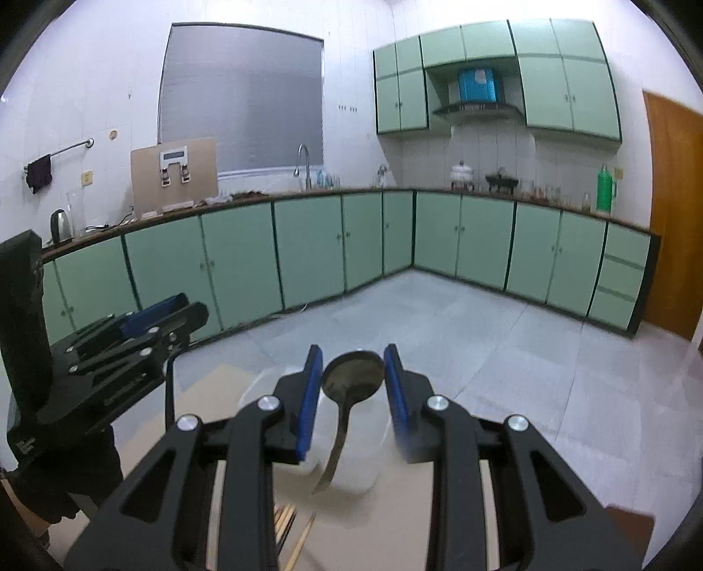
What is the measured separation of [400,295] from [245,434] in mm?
1986

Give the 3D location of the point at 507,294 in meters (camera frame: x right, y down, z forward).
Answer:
(1.226, 0.061, 1.893)

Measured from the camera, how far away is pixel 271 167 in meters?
1.920

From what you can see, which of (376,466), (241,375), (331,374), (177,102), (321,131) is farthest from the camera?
(321,131)

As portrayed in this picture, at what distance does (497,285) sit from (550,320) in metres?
0.545

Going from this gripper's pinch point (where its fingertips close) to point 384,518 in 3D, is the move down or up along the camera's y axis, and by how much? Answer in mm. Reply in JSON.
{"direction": "down", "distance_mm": 221}

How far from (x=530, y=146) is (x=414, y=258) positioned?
158.1 cm

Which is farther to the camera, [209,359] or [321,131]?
[321,131]

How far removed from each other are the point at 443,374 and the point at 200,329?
1.337 meters

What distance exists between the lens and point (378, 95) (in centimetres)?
229.9

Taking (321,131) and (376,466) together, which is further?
(321,131)

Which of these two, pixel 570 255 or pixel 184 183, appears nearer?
pixel 184 183

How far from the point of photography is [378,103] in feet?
7.671

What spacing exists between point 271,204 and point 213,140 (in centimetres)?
59.4

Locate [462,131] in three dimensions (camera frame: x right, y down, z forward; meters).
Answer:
(1.090, -1.557, 2.198)

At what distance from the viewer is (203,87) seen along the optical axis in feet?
4.361

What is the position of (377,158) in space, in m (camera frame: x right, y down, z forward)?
(0.254, -1.354, 2.595)

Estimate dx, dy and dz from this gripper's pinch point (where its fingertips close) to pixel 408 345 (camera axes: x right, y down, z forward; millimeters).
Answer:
(299, 279, 1278)

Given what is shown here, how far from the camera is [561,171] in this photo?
5.282 ft

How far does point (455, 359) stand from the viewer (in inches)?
49.67

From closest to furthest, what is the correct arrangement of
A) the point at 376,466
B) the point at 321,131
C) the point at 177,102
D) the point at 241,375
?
the point at 376,466, the point at 241,375, the point at 177,102, the point at 321,131

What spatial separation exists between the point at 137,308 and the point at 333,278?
131.7 cm

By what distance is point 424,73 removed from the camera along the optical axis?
184.7 cm

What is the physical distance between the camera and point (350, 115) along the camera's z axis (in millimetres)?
2238

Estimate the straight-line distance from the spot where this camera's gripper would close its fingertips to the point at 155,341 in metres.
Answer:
0.127

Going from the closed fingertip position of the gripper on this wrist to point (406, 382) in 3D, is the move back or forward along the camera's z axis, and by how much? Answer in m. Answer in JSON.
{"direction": "back", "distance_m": 0.033}

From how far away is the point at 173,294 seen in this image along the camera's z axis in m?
1.216
